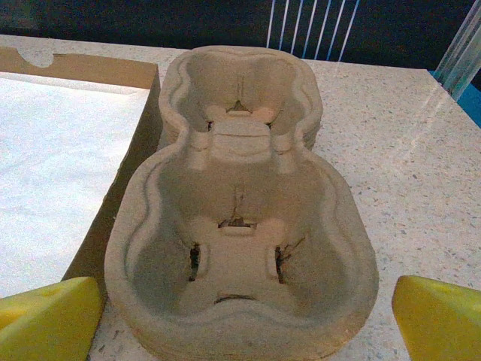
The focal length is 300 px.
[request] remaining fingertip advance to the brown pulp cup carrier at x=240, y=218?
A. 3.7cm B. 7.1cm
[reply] B
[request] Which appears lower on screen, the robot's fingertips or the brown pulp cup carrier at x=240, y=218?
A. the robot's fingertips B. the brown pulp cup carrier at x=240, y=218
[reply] A
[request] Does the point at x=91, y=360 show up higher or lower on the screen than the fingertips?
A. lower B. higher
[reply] A
